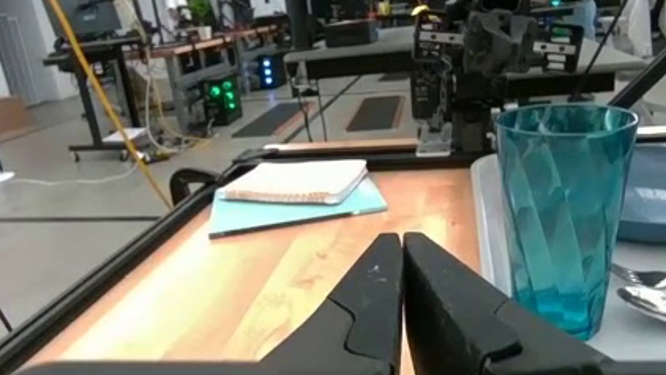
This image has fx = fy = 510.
Tell me the distance between the camera and the point at [294, 156]. Give it in cm.
85.5 cm.
What distance is the point at [654, 16] from the camera at? Give it in cm.
333.3 cm.
Please estimate how far the point at [294, 156] lies from the point at [654, 16]. Give it in cm.
353.2 cm.
Any idea how far the point at [161, 349] is from the point at [305, 204]? Give it in cm.
28.2 cm.
Please tell me the depth of the point at [379, 170] as seen from the camera. Give it in cm.
77.2 cm.
The point at [253, 213] is how far from the point at [84, 263]? Give it in cm.
227.3 cm.
Tell which is farther away: the point at [305, 204] or the point at [84, 263].
The point at [84, 263].
What's the depth of the point at [161, 349] in this frame? Give it in cm.
42.6 cm.
